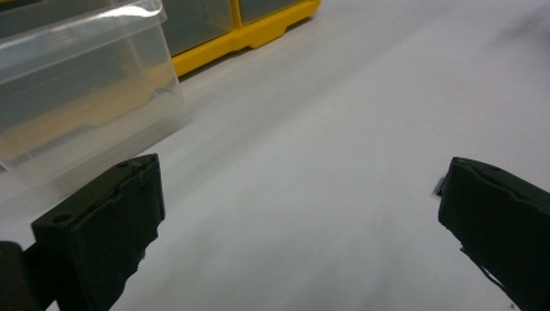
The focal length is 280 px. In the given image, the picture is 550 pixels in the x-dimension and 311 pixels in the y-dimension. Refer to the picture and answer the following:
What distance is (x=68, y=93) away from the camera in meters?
0.16

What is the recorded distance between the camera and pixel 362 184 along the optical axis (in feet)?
0.61

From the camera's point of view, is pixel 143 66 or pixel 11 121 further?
pixel 143 66

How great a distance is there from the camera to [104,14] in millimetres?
150

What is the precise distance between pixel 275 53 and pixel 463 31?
228 mm

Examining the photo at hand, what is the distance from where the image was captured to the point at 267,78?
28.7 centimetres

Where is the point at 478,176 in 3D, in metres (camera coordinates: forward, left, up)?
(0.075, -0.055, -0.006)

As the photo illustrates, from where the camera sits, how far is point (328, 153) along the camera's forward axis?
207mm

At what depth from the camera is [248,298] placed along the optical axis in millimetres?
140

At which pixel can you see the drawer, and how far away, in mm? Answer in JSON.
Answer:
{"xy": [83, 91], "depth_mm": 168}

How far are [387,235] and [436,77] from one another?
7.39 inches

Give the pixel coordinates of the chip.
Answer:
[439, 185]

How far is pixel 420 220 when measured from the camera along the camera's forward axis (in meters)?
0.16

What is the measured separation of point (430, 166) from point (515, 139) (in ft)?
0.24

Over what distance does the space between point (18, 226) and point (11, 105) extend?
0.274 feet

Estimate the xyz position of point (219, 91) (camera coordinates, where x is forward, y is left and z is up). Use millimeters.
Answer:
(276, 54, 63)

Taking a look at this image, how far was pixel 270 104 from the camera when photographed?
0.838 feet

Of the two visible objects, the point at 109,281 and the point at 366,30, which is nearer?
the point at 109,281

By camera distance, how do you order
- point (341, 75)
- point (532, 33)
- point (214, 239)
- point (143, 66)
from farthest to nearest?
point (532, 33)
point (341, 75)
point (143, 66)
point (214, 239)
